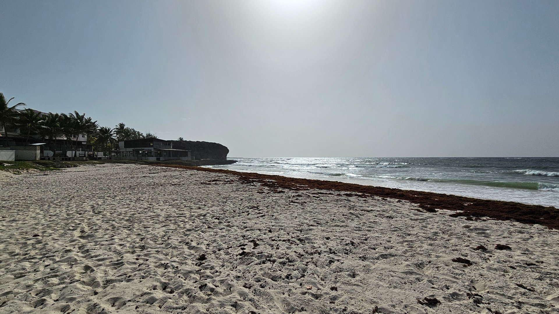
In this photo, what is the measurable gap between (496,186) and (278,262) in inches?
974

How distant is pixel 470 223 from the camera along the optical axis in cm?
726

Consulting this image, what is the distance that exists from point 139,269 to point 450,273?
5441 millimetres

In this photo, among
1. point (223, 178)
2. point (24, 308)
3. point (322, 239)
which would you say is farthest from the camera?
point (223, 178)

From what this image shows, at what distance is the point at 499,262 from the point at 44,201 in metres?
14.7

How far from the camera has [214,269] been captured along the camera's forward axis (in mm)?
3994

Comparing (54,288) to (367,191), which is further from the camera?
(367,191)

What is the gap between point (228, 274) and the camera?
12.6 feet

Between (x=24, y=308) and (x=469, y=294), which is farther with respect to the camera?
(x=469, y=294)

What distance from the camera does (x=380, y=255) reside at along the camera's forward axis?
15.4ft

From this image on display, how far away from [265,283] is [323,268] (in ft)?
3.79

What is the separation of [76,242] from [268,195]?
25.2 ft

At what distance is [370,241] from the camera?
5.48 metres

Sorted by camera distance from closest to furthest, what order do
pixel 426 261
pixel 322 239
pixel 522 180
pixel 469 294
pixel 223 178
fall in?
pixel 469 294
pixel 426 261
pixel 322 239
pixel 223 178
pixel 522 180

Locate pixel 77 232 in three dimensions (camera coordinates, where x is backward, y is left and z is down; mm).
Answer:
(-5633, 5000, 1874)

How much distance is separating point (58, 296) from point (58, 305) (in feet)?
0.85

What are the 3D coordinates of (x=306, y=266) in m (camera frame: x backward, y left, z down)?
(-4.18, -0.50, 2.02)

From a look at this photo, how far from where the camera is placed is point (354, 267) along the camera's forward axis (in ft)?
13.7

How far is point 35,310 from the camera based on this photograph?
9.37 feet

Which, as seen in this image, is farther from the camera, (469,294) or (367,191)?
(367,191)

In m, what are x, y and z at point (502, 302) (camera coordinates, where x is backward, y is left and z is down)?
(-3.25, -3.19, 2.09)

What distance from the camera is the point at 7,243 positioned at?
16.1 ft

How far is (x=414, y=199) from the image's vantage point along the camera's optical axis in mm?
11281
